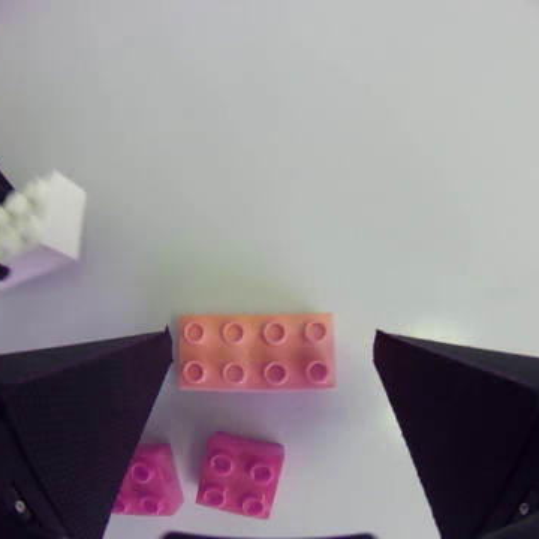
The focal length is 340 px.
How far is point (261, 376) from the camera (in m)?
0.127
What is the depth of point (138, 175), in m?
0.177
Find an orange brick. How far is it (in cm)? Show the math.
Location: (256, 357)
Edges: (255, 315), (256, 392)
Size in pixels = √((256 - 255)² + (392 - 315)²) = 77 px
Physical size ≈ 3.1 cm
Distance = focal length · physical size / size in pixels = 340 · 3.1 / 77 = 13.7 cm
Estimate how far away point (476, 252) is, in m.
0.161
